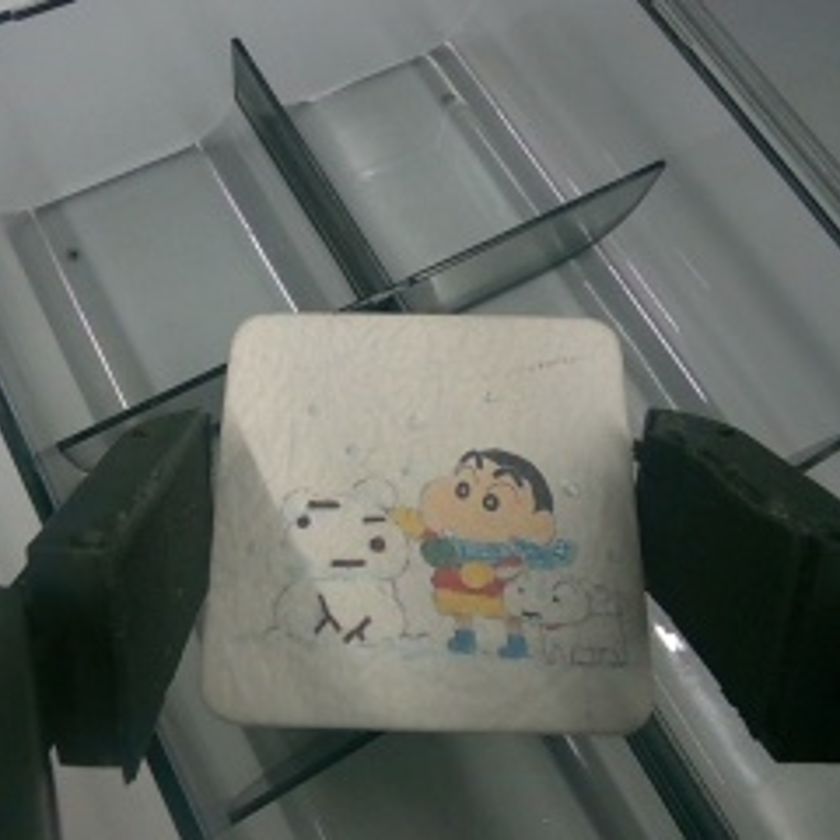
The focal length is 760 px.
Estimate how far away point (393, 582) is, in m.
0.09
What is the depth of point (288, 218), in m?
0.16
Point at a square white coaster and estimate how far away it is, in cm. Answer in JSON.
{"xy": [425, 603], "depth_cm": 9.1}
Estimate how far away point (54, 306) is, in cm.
15.1
